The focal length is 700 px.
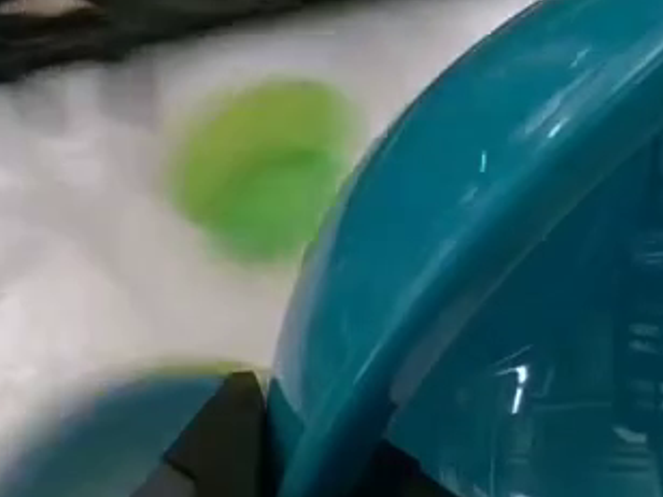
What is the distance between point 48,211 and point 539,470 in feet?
1.73

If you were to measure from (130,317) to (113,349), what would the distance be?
27 millimetres

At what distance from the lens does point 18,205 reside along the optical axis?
602 millimetres

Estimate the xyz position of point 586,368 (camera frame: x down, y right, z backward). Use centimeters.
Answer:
(2.4, 4.9, -14.7)

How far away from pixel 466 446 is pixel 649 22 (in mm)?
89

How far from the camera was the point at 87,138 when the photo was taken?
0.64 metres

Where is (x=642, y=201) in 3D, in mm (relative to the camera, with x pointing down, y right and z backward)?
(-8, 56, -141)

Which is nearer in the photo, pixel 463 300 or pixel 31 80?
pixel 463 300

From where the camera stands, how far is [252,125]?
1.861ft

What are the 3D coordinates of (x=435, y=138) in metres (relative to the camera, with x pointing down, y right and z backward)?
(-0.013, 0.011, -0.085)

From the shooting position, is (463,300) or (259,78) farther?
(259,78)

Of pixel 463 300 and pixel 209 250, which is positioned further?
pixel 209 250

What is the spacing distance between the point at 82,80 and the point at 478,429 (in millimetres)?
678

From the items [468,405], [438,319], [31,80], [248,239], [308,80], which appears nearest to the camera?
[438,319]

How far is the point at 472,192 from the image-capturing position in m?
0.07

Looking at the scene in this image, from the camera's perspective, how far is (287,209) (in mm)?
495

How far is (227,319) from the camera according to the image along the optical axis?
1.459 ft

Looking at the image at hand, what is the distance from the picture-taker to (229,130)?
57.6 cm

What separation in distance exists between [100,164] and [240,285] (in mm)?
225

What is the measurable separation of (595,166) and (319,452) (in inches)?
1.48

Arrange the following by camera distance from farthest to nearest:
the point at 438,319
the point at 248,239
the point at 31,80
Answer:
the point at 31,80 → the point at 248,239 → the point at 438,319

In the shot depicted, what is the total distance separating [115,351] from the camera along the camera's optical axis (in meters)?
0.45

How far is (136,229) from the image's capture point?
529mm
